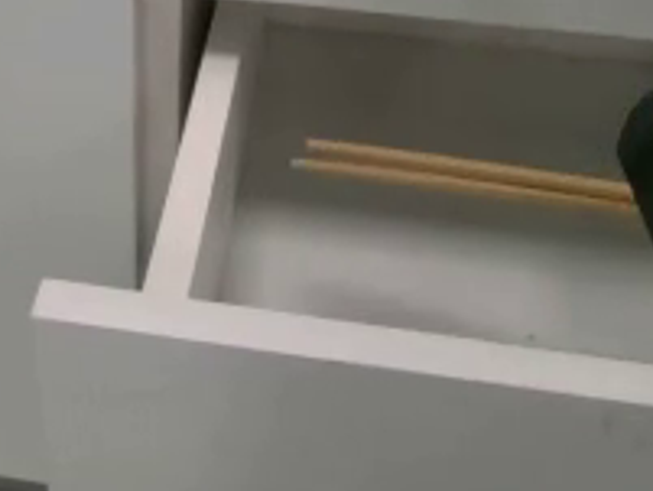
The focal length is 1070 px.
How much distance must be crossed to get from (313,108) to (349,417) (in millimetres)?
353

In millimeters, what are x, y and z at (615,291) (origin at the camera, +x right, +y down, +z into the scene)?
(152, 24, 611)

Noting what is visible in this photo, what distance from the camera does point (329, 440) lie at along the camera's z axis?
370mm

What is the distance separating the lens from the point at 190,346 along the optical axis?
342mm

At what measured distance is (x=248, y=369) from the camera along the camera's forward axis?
34.8 centimetres

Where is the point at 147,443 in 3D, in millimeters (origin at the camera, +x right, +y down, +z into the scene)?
(-65, 71, 379)

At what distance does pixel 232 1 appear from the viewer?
513 mm

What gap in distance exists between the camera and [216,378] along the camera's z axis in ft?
1.15

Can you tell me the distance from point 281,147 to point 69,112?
0.575ft

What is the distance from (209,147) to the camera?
1.490 feet

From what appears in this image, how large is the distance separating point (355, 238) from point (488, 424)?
26.6 cm

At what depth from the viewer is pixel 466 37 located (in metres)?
0.75

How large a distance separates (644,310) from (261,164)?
0.742ft

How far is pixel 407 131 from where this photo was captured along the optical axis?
26.97 inches

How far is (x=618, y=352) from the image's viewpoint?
0.58m

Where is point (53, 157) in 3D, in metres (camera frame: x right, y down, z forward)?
(-0.141, -0.045, 0.532)

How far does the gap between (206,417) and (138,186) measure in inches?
8.17
